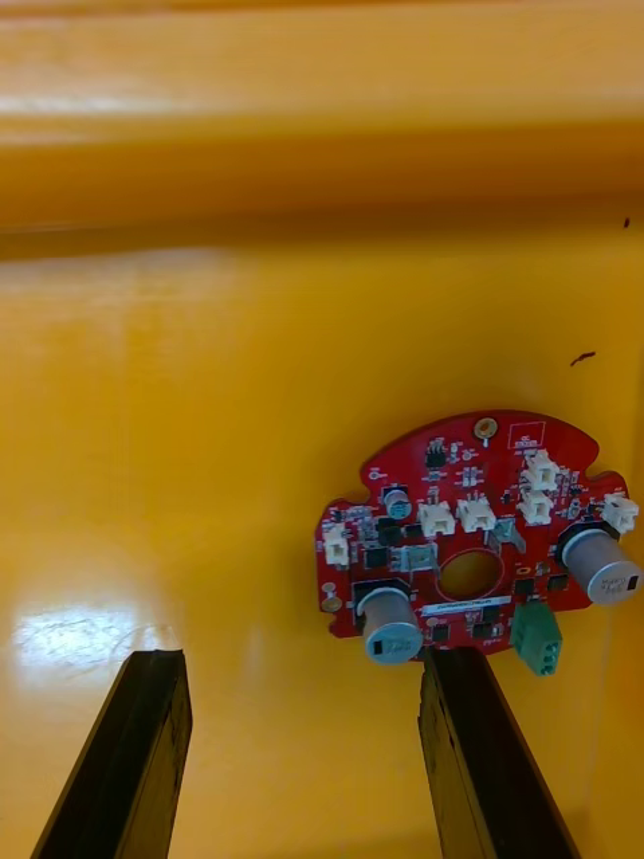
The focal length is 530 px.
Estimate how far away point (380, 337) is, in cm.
14.1
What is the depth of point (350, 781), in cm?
18.7
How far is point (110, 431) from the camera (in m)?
0.142
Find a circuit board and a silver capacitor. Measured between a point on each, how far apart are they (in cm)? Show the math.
Circuit board: at (503, 497), depth ≈ 14.6 cm
Silver capacitor: at (389, 624), depth ≈ 14.0 cm
Gap in the image plane ≈ 4.6 cm
Depth gap = 14.6 - 14.0 = 0.6 cm
Total distance = √(gap in the image plane² + depth gap²) = √(4.6² + 0.6²) = 4.6 cm
